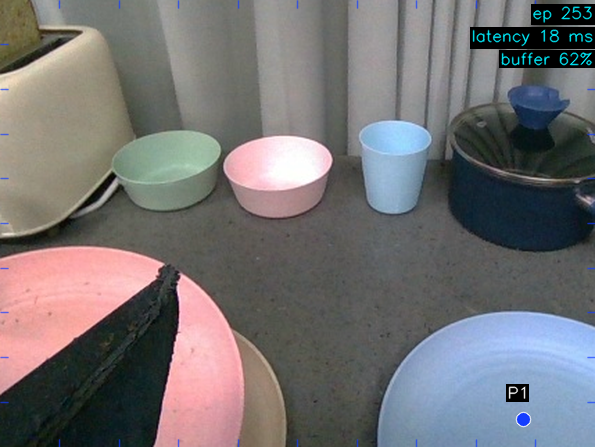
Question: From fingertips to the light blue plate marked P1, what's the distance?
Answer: 13.0 inches

